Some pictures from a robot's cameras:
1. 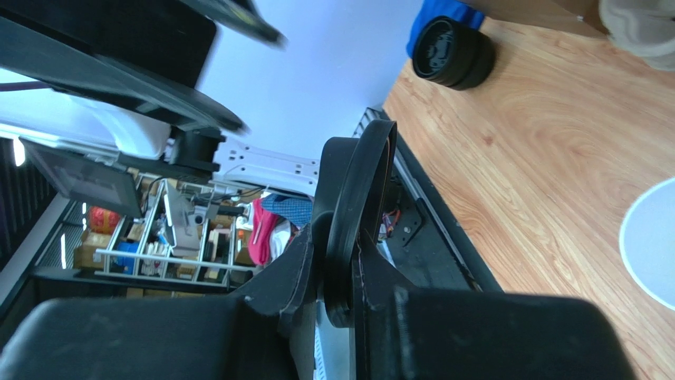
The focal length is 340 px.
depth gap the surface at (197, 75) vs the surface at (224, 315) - 15.5 centimeters
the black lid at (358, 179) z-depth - 10.6 centimeters
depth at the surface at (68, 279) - 411.0 centimeters
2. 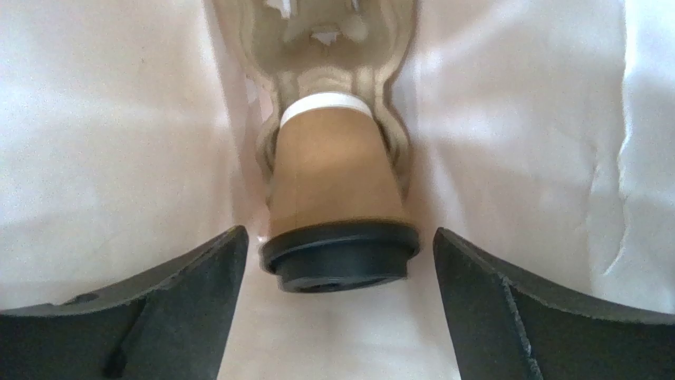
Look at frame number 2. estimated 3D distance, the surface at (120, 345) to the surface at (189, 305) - 2.9 centimeters
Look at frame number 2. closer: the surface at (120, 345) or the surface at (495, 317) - The surface at (120, 345)
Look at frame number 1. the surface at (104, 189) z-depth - 80.5 centimeters
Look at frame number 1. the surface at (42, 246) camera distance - 417.4 centimeters
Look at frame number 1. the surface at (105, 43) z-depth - 16.2 centimeters
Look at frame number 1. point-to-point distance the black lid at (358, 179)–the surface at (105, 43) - 14.6 centimeters
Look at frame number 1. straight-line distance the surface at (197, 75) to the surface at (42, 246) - 538.0 centimeters
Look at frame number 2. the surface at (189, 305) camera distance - 9.3 centimeters
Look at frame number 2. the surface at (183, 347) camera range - 9.0 centimeters
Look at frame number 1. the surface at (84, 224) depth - 432.4 centimeters
